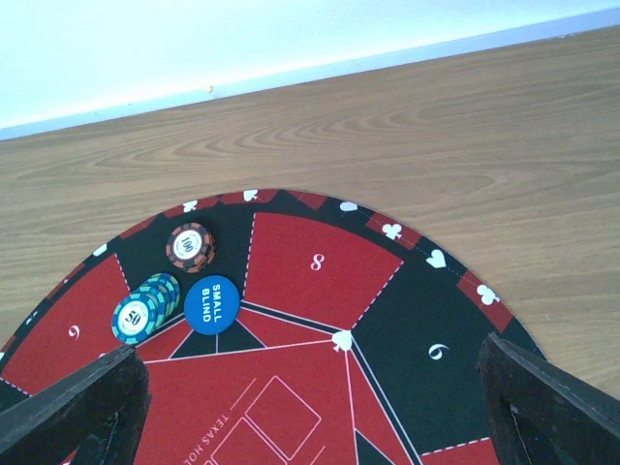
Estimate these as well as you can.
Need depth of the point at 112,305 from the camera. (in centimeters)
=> 33.2cm
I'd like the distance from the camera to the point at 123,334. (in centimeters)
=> 30.1cm
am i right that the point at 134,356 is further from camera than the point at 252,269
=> no
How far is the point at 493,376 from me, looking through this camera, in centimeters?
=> 8.8cm
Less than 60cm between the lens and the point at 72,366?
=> yes
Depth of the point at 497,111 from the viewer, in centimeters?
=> 32.6cm
